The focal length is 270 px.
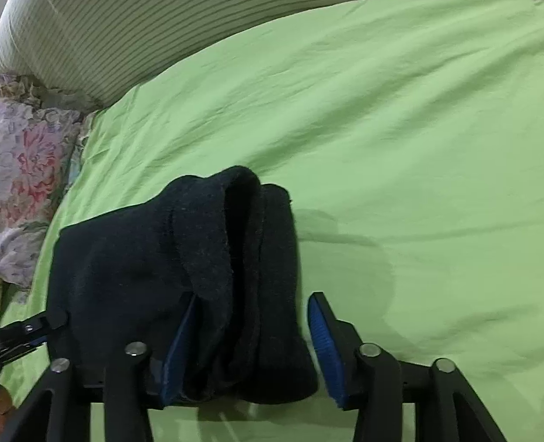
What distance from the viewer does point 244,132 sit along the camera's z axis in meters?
0.216

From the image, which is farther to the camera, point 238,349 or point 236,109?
point 236,109

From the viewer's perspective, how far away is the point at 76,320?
151 millimetres

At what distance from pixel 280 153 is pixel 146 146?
6.99 inches

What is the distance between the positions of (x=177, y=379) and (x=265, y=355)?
0.161 ft

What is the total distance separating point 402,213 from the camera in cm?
14.7

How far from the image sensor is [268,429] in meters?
0.132

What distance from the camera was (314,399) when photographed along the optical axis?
0.428 feet

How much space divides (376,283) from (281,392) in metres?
0.078

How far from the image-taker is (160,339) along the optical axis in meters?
0.077

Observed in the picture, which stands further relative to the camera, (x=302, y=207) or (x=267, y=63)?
(x=267, y=63)

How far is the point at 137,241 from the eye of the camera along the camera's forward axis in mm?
133

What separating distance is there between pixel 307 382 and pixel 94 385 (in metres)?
0.093

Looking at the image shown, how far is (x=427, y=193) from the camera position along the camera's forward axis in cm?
14.3

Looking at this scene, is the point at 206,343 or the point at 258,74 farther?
the point at 258,74

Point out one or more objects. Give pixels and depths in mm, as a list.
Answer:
- cream striped headboard (211, 8): 232 mm

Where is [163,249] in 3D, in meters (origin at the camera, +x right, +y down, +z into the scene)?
(-0.053, 0.014, 0.124)

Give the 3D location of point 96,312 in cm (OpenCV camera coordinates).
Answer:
(-11.8, 6.1, 14.6)
